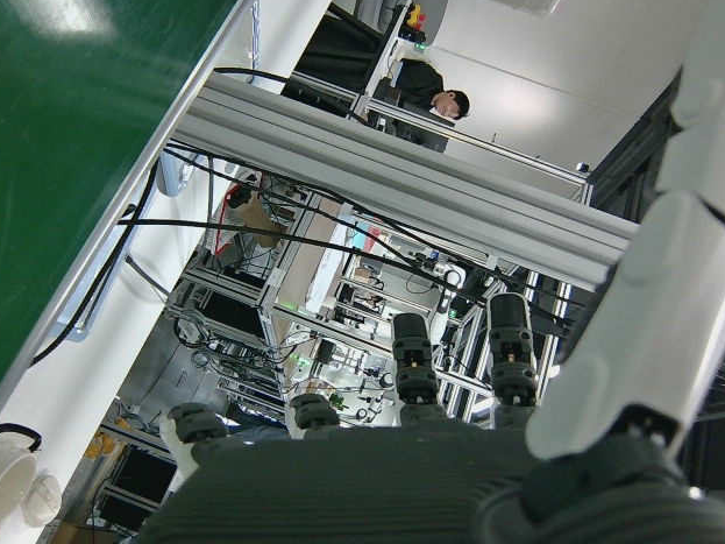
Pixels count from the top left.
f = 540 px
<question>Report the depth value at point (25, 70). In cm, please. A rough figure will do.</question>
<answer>19 centimeters</answer>
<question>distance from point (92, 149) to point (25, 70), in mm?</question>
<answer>53 millimeters</answer>
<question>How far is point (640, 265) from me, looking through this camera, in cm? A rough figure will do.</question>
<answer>9 centimeters</answer>
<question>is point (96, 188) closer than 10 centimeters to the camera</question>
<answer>no</answer>
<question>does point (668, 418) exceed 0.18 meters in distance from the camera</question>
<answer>no</answer>
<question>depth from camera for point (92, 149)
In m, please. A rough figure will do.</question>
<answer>0.24 meters</answer>
